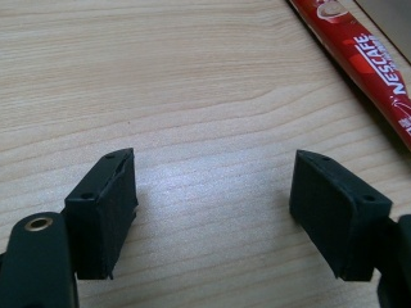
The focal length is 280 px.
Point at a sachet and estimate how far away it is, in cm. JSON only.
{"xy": [395, 88], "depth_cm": 11.9}
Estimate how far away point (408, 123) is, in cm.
11.3
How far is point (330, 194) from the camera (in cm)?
7.1
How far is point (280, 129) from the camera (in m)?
0.126
